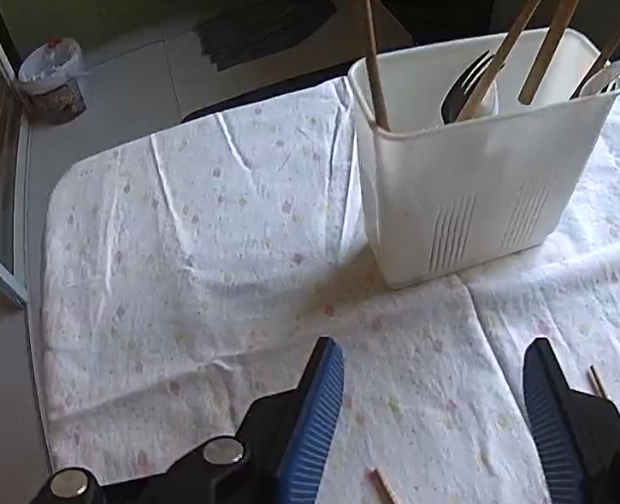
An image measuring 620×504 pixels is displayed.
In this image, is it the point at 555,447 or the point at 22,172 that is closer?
the point at 555,447

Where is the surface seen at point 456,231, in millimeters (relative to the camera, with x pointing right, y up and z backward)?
(91, 13, -319)

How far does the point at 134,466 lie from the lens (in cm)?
32.4

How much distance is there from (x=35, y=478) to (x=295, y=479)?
49.10 inches

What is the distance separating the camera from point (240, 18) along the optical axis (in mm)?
1816

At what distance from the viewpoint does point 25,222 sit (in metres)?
1.43

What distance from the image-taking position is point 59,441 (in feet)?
1.11

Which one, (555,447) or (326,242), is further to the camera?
(326,242)

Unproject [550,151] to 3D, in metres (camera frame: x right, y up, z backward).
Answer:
(0.133, 0.057, -0.268)

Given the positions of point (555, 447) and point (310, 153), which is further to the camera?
point (310, 153)

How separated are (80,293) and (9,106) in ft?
4.99

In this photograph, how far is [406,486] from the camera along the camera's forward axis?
297 mm

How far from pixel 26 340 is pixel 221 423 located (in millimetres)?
1126

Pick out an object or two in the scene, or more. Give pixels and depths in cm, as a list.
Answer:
- cloth-covered table [197, 278]: 39.5 cm
- white utensil holder [481, 168]: 26.8 cm

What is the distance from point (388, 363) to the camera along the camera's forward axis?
341mm

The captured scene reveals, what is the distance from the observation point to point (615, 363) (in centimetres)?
31.5

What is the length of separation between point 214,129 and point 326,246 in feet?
0.57

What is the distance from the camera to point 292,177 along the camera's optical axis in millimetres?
438
